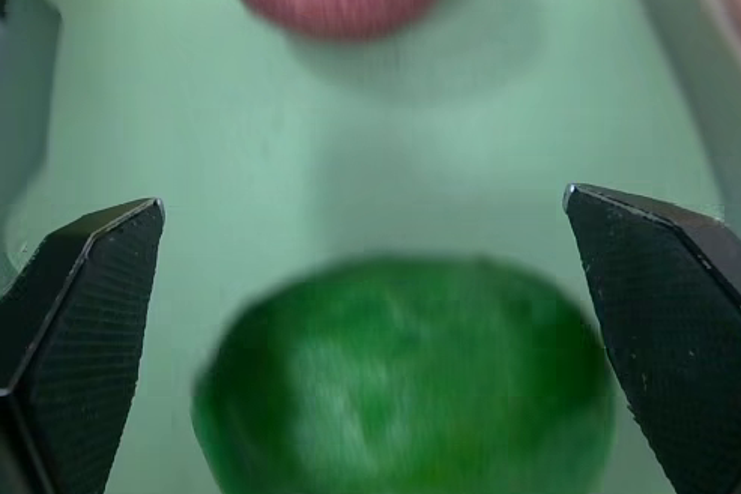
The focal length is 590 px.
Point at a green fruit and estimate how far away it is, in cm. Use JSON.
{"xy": [408, 398], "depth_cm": 8.4}
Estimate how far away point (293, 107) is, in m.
0.170
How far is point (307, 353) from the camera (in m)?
0.090
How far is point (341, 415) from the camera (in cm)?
8.5
